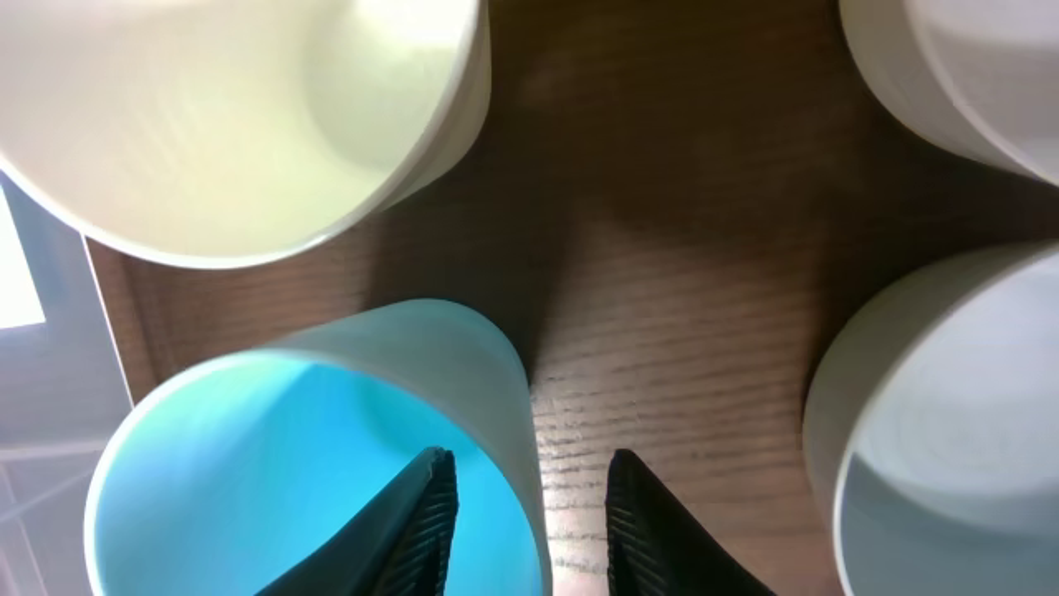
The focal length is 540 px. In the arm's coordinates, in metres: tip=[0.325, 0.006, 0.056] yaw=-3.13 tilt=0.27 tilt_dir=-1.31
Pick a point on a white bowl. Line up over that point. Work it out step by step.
White bowl: at (932, 408)
Going straight down, the gripper lands at: (540, 374)
Offset right in the image ≈ 0.111 m
Offset up in the image ≈ -0.005 m
Image right, in the arm's axes = (cos(yaw), sin(yaw)) = (cos(-3.13), sin(-3.13)) = (-1.000, -0.012)
Image up, in the arm's axes = (-sin(yaw), cos(yaw)) = (0.012, -1.000)
Move = offset right × image right + offset up × image up = 0.111 × (-1.000, -0.012) + (-0.005) × (0.012, -1.000) = (-0.111, 0.004) m
Goal = tip + move = (0.325, 0.006) + (-0.111, 0.004) = (0.214, 0.010) m
Distance to move = √((-0.111)² + 0.004²) = 0.111 m
Lined up before the move (within 0.02 m)? 0.111 ≥ 0.02, so no
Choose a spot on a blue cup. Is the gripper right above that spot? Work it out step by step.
Blue cup: at (267, 441)
Going straight down, the gripper lands at: (540, 374)
Offset right in the image ≈ -0.060 m
Offset up in the image ≈ -0.002 m
Image right, in the arm's axes = (cos(yaw), sin(yaw)) = (cos(-3.13), sin(-3.13)) = (-1.000, -0.012)
Image up, in the arm's axes = (-sin(yaw), cos(yaw)) = (0.012, -1.000)
Move = offset right × image right + offset up × image up = -0.060 × (-1.000, -0.012) + (-0.002) × (0.012, -1.000) = (0.060, 0.003) m
Goal = tip + move = (0.325, 0.006) + (0.060, 0.003) = (0.385, 0.009) m
Distance to move = √(0.060² + 0.003²) = 0.060 m
Lined up (within 0.02 m)? 0.060 ≥ 0.02, so no
